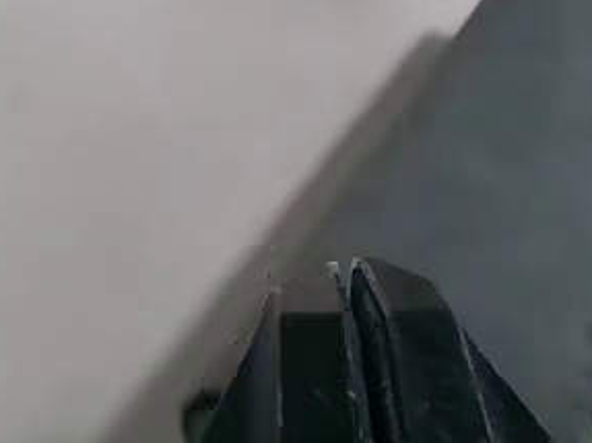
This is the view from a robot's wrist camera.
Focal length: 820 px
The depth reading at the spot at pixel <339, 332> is 7.5 cm.
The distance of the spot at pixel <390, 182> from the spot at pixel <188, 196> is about 5.0 cm.
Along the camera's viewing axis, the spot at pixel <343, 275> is 13.0 cm out.
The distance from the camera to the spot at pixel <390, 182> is 14.4 cm.
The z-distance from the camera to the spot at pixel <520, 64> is 17.1 cm.
